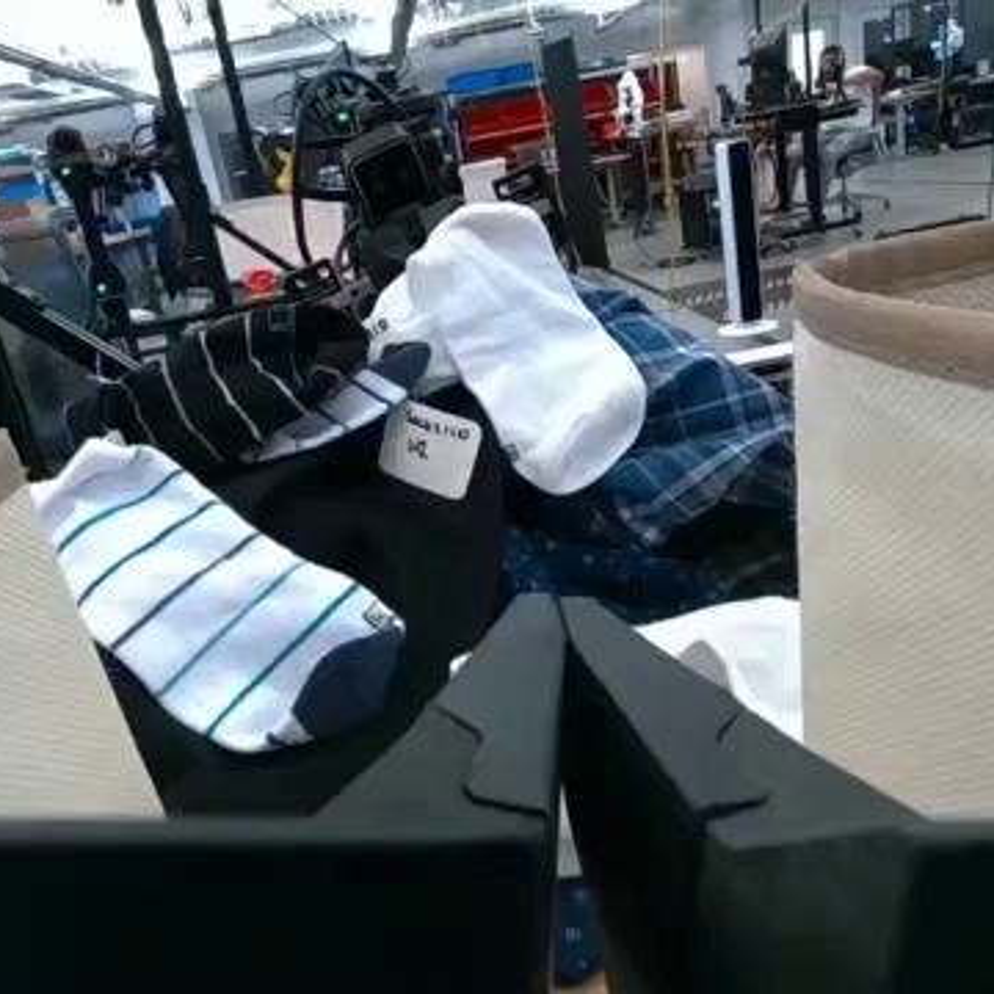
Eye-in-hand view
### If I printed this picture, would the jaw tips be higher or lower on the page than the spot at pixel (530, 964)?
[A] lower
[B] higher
[B]

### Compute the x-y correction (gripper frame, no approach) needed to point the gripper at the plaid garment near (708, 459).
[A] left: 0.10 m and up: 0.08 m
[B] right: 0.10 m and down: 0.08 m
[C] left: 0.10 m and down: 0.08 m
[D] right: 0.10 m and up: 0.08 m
[B]

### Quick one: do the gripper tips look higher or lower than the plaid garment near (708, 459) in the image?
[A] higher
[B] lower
[B]

